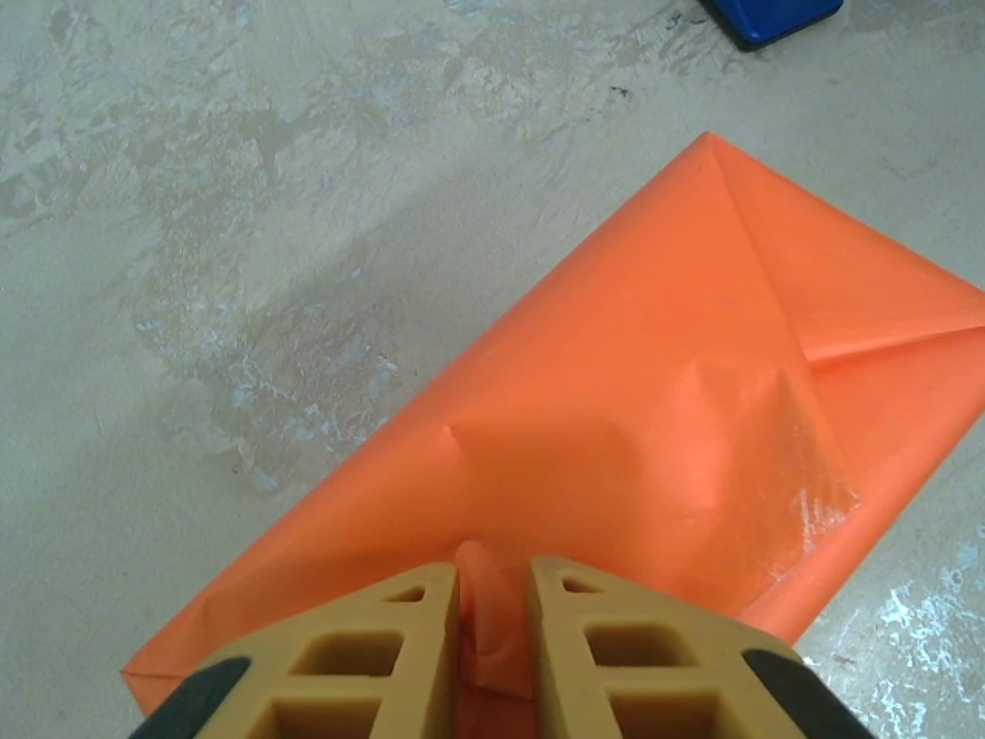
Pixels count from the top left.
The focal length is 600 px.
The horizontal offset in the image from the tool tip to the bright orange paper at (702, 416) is 0.032 m to the right.
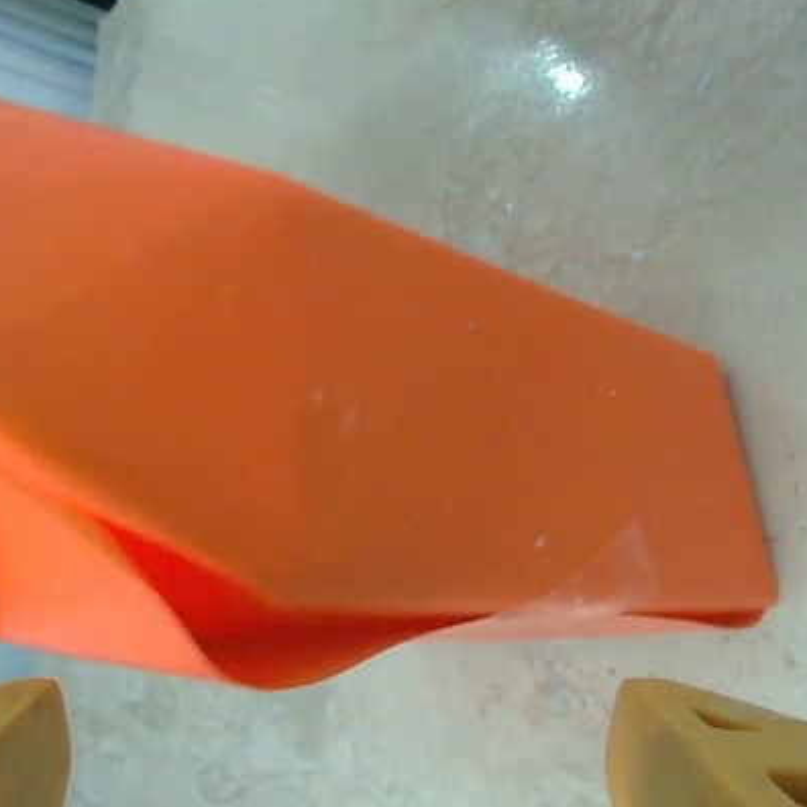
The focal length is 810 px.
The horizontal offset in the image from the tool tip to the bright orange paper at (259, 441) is 0.013 m to the left.
